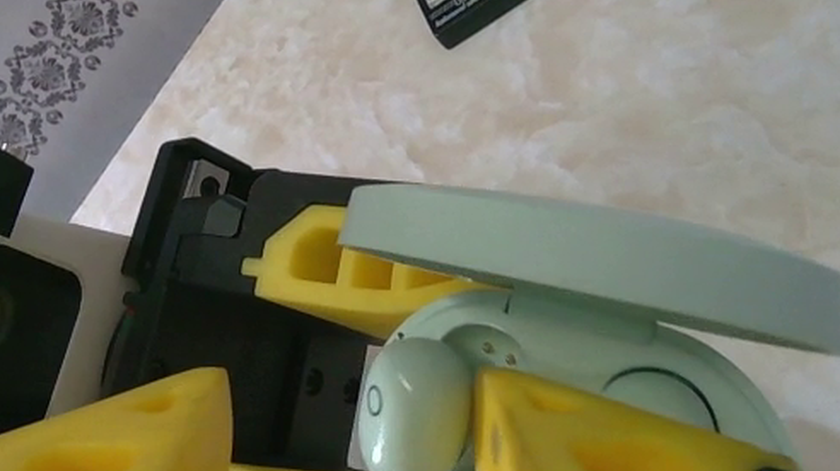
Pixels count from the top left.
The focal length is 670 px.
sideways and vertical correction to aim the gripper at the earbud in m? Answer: 0.008 m right, 0.004 m up.
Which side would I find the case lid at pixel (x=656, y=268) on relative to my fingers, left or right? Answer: Right.
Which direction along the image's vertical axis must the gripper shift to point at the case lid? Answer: Up.
